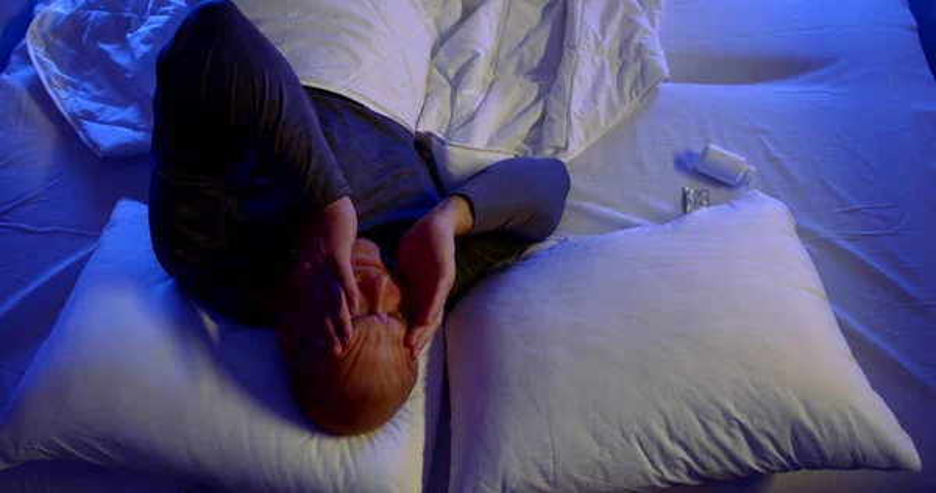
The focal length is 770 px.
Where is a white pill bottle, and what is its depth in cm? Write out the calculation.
Pixel: (726, 167)
Edges: (699, 156), (752, 178)
Size in the image = sqrt((752 - 699)**2 + (178 - 156)**2) = 57 px
Real size ~ 8.0 cm
Distance from the camera = focal length * real size / size in the image = 770 * 8.0 / 57 = 108.1 cm
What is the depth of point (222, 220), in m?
0.898
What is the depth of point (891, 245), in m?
1.003
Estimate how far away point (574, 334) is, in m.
0.840
